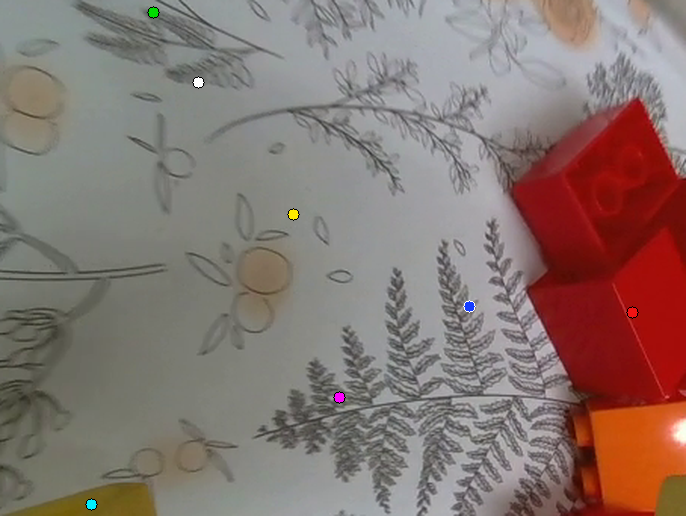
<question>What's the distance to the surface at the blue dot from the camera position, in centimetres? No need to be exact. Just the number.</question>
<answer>16</answer>
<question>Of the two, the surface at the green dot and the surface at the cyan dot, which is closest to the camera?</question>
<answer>surface at the cyan dot</answer>
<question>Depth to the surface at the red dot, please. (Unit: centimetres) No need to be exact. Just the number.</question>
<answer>15</answer>
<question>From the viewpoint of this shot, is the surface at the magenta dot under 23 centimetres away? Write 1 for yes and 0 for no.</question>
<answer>1</answer>
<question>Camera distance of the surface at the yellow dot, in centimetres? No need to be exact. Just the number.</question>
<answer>14</answer>
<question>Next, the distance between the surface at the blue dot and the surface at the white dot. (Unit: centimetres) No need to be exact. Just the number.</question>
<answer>9</answer>
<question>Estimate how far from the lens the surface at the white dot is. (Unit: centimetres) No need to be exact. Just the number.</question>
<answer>14</answer>
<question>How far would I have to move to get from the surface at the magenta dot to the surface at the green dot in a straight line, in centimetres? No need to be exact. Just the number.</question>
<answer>10</answer>
